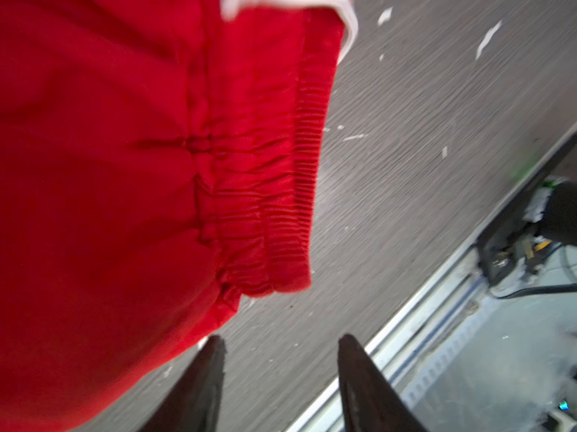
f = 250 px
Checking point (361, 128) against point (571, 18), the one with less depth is point (361, 128).
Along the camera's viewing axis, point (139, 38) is 9.8 centimetres out.
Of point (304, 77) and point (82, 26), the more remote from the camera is point (304, 77).
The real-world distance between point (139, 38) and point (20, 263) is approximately 10.1 centimetres.
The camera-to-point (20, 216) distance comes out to 9.9 centimetres.
